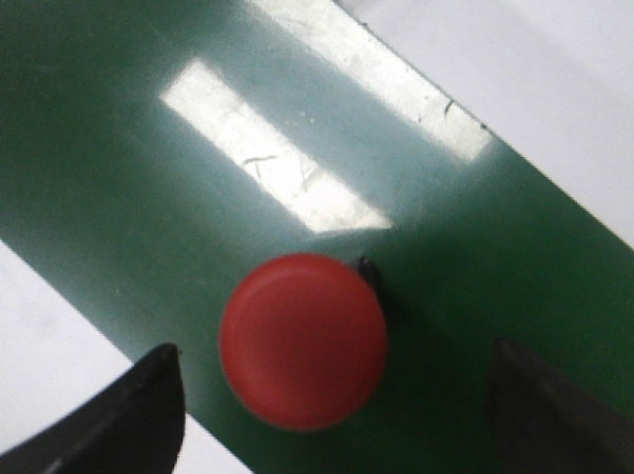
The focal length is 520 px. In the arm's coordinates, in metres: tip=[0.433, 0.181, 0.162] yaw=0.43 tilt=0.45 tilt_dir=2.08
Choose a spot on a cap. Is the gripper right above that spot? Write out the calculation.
Cap: at (303, 341)
Going straight down, the gripper lands at: (347, 382)
Error right in the image ≈ -0.008 m
Error up in the image ≈ 0.010 m
Image right, in the arm's axes = (cos(yaw), sin(yaw)) = (cos(0.43), sin(0.43)) = (0.909, 0.417)
Image up, in the arm's axes = (-sin(yaw), cos(yaw)) = (-0.417, 0.909)
Move = error right × image right + error up × image up = -0.008 × (0.909, 0.417) + 0.010 × (-0.417, 0.909) = (-0.011, 0.006) m
Target = tip + move = (0.433, 0.181) + (-0.011, 0.006) = (0.422, 0.187) m
Distance to move = √((-0.011)² + 0.006²) = 0.013 m
Lined up (within 0.02 m)? 0.013 < 0.02, so yes
